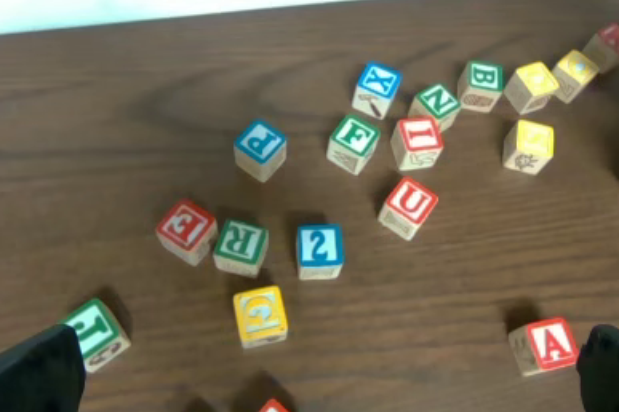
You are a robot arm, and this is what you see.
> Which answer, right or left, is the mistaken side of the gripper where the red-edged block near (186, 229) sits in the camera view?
Right
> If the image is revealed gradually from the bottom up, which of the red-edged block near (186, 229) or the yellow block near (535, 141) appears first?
The red-edged block
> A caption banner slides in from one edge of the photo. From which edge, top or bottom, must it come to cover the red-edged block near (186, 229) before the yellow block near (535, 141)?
Bottom
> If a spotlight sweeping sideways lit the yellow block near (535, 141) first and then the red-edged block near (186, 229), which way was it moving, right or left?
Left
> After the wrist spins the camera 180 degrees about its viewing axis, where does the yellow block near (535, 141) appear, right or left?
Left
